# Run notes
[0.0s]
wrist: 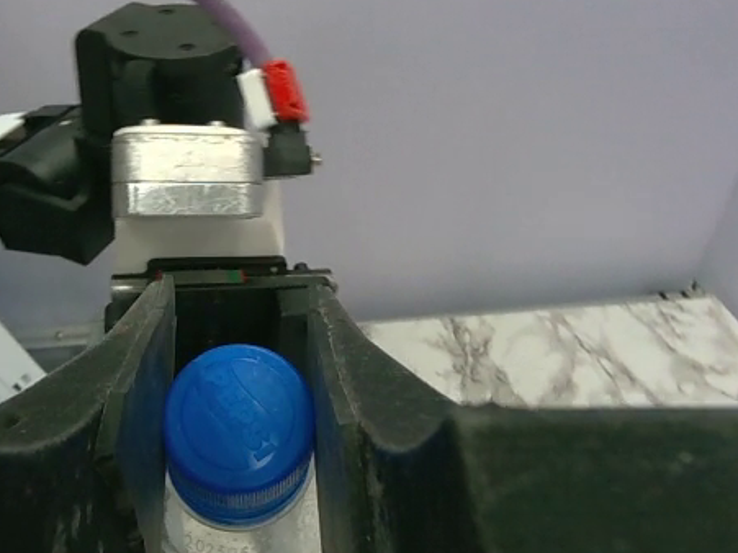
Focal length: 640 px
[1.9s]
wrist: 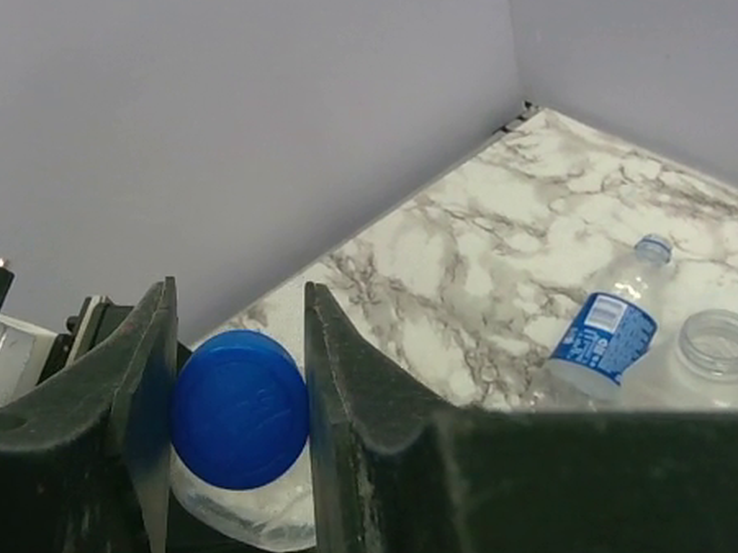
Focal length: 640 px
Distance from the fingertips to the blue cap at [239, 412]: 1.4 inches.
